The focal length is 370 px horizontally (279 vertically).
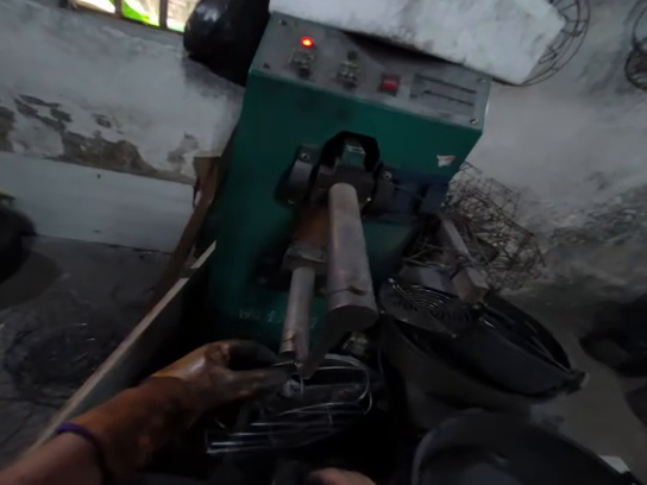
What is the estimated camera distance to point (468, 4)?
0.505 m

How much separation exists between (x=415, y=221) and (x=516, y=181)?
98.7 cm

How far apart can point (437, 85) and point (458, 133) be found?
3.90 inches

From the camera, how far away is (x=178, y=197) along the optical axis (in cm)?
137.3

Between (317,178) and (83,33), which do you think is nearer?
(317,178)

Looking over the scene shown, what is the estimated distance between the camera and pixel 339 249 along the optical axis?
0.356m

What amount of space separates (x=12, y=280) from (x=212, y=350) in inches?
43.19

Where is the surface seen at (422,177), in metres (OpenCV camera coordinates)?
(0.157, -0.137, 0.595)

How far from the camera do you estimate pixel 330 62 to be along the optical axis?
1.750ft

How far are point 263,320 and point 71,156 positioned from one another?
3.368 feet

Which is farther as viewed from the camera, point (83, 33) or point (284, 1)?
point (83, 33)

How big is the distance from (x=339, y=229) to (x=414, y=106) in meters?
0.307

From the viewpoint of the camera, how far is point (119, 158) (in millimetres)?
1304

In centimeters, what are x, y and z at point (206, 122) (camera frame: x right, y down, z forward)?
(-37.0, -50.7, 121.1)

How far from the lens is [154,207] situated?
4.489 ft

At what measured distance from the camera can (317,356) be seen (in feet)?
1.156

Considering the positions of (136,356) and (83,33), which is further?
(83,33)

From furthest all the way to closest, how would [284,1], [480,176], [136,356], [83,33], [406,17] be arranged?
[480,176], [83,33], [136,356], [284,1], [406,17]

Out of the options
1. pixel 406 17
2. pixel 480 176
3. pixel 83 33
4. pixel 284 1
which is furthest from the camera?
pixel 480 176

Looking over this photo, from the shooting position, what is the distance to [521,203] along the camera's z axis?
1.487 meters

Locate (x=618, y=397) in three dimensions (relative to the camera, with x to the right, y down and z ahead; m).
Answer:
(1.280, 0.895, 1.551)

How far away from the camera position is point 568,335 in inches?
73.69

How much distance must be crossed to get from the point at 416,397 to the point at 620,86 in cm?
143.7
